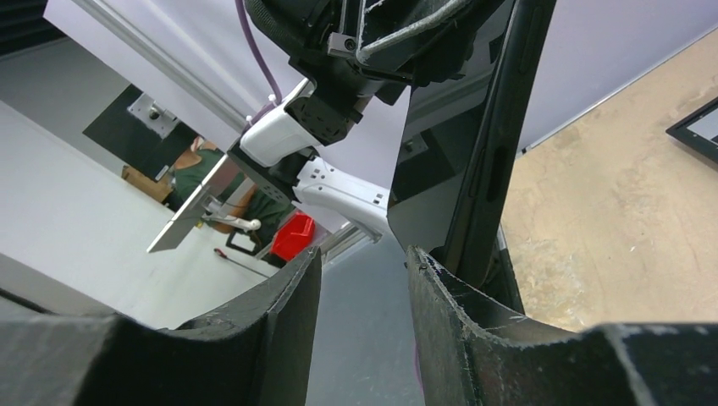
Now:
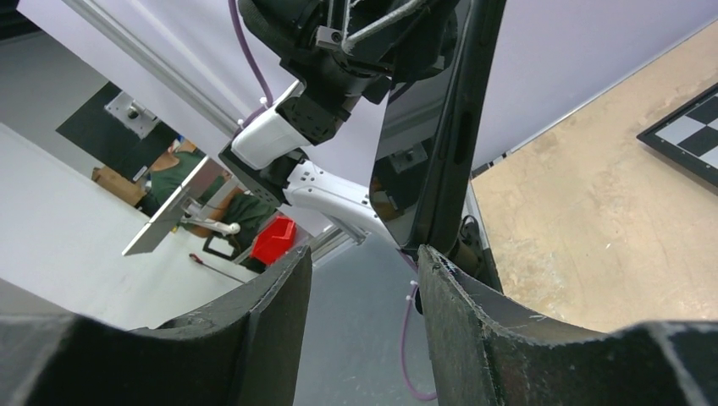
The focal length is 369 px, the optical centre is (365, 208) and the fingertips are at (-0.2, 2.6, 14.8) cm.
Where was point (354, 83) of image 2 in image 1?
[367, 84]
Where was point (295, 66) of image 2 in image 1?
[305, 66]
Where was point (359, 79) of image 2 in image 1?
[372, 81]
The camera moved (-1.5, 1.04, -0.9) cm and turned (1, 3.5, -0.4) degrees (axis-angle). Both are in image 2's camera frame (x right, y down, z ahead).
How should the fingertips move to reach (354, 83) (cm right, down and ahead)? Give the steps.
Same point in image 1: (367, 84)
Lens distortion: small
Without the rotation = (367, 84) rotated by (-1, -3.5, 0.4) degrees = (345, 91)
Shift in x = 345 − 354 = -9 px, too small to triangulate
Estimated depth ≈ 30.3 cm
Right of the camera = (x − centre x) × depth ÷ focal length = (354 − 365) × 30.3 ÷ 369 = -0.9 cm
Down from the camera = (y − centre y) × depth ÷ focal length = (83 − 208) × 30.3 ÷ 369 = -10.3 cm
Offset = (right, down, depth) − fingertips = (-0.9, -10.3, 30.3) − (-0.2, 2.6, 14.8) = (-0.7, -12.9, 15.5) cm
Is that point where the fingertips would close? no
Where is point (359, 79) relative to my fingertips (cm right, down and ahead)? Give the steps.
Same point in image 1: (372, 81)
Lens distortion: small
Without the rotation = (372, 81) rotated by (-1, -3.5, 0.4) degrees = (350, 88)
Shift in x = 350 − 359 = -9 px, too small to triangulate
Estimated depth ≈ 29.4 cm
Right of the camera = (x − centre x) × depth ÷ focal length = (359 − 365) × 29.4 ÷ 369 = -0.5 cm
Down from the camera = (y − centre y) × depth ÷ focal length = (79 − 208) × 29.4 ÷ 369 = -10.3 cm
Offset = (right, down, depth) − fingertips = (-0.5, -10.3, 29.4) − (-0.2, 2.6, 14.8) = (-0.3, -12.9, 14.6) cm
Is that point where the fingertips would close? no
